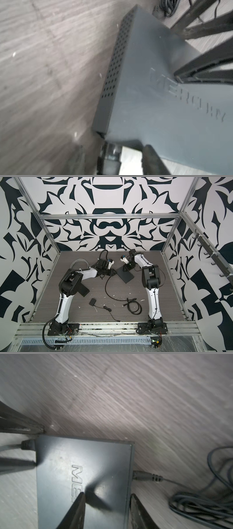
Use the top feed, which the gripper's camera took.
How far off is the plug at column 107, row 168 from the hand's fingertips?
0.019 meters in a straight line.
